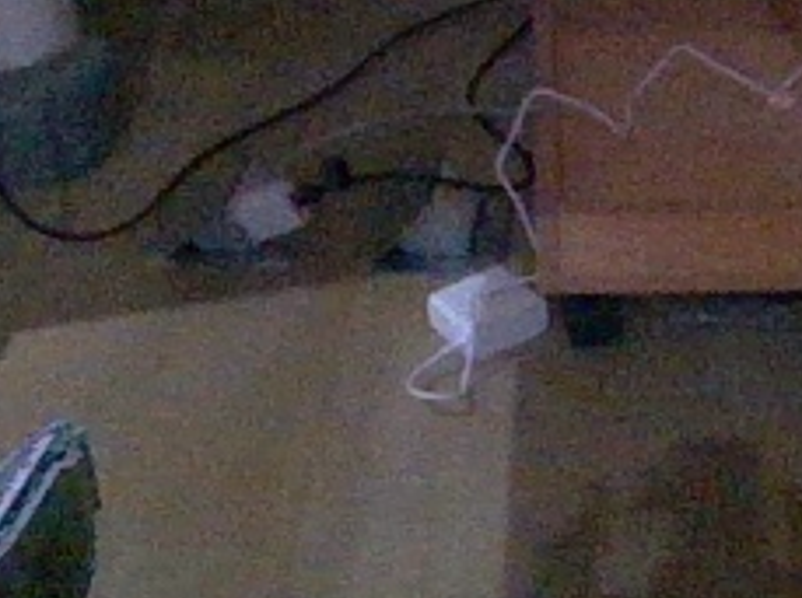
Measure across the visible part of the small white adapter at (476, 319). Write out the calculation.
Physical size ≈ 7.1 cm
Edges: (443, 336), (533, 291)
Apparent size = √((533 - 443)² + (336 - 291)²) = 101 px
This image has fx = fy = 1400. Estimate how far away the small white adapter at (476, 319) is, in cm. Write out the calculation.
Depth = focal length · physical size / apparent size = 1400 · 7.1 / 101 = 98.4 cm
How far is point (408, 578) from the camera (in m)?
0.792
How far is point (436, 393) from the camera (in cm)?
92.0
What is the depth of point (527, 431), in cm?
88.9
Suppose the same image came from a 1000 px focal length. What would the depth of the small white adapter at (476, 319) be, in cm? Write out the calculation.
Depth = focal length · physical size / apparent size = 1000 · 7.1 / 101 = 70.3 cm
